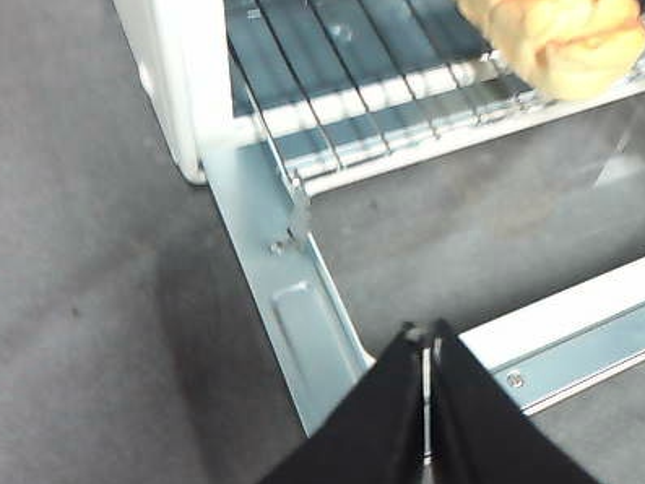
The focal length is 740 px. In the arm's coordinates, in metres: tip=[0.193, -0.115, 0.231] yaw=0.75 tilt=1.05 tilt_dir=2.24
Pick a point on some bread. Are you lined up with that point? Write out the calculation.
Bread: pixel (546, 4)
Going straight down, the gripper lands: below the image
Gap right in the image ≈ 0.066 m
Gap up in the image ≈ 0.210 m
Image right, in the arm's axes = (cos(yaw), sin(yaw)) = (cos(0.75), sin(0.75)) = (0.732, 0.682)
Image up, in the arm's axes = (-sin(yaw), cos(yaw)) = (-0.682, 0.732)
Move = gap right · image right + gap up · image up = 0.066 · (0.732, 0.682) + 0.210 · (-0.682, 0.732) = (-0.095, 0.199) m
New position = tip + move = (0.193, -0.115) + (-0.095, 0.199) = (0.098, 0.084) m
Distance to move = √((-0.095)² + 0.199²) = 0.221 m
Lined up (within 0.02 m)? 0.221 ≥ 0.02, so no
